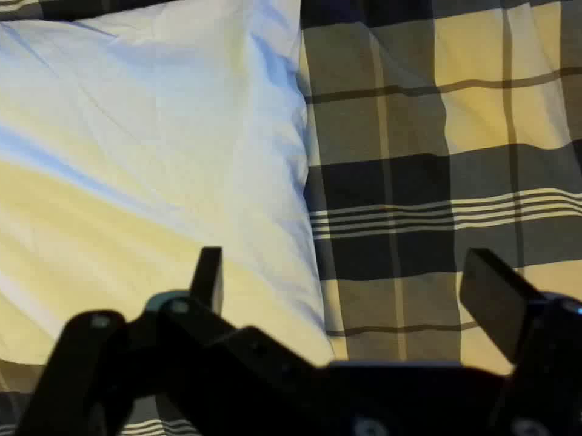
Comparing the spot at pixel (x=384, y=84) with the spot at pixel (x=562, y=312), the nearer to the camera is the spot at pixel (x=562, y=312).
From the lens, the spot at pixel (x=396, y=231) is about 55.2 centimetres away.
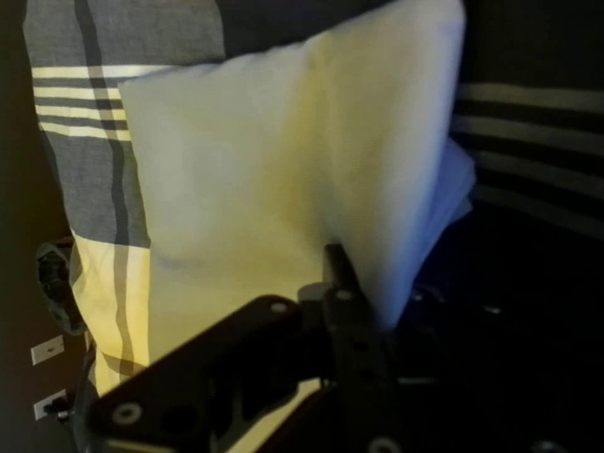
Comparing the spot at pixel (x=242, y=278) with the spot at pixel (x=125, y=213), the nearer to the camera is the spot at pixel (x=242, y=278).
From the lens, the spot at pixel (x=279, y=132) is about 17.5 centimetres away.
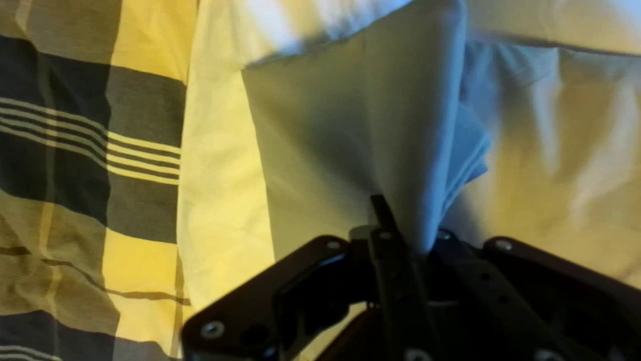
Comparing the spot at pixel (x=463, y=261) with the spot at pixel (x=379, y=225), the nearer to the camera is the spot at pixel (x=463, y=261).
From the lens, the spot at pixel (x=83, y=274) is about 40.2 centimetres away.
